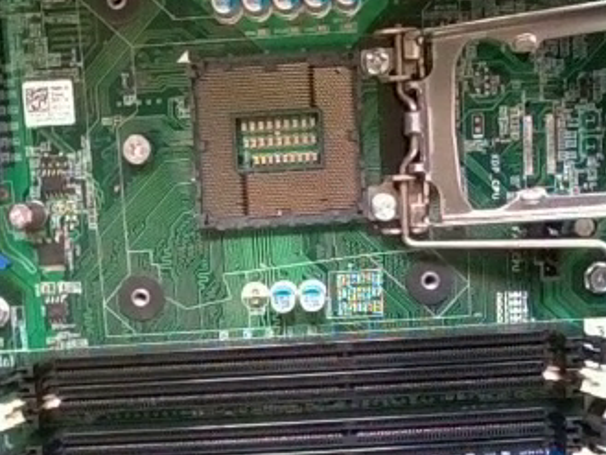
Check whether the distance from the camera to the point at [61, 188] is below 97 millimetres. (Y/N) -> N.
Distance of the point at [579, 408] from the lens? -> 17.9 centimetres.
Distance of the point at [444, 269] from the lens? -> 18.7 centimetres.
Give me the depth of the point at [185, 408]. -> 18.3 centimetres.
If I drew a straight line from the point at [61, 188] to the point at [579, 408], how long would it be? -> 14.2 centimetres.
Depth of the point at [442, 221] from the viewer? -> 17.9 centimetres.
